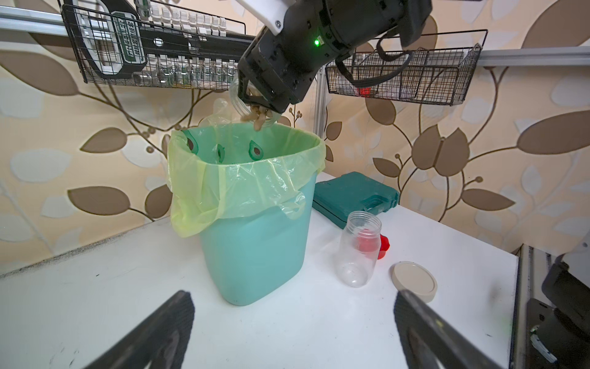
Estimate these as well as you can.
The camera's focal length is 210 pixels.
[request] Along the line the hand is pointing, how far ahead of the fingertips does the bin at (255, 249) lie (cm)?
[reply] 17.3 centimetres in the pointing direction.
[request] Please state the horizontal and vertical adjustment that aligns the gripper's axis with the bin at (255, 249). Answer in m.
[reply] You'd move 0.059 metres left and 0.135 metres down.
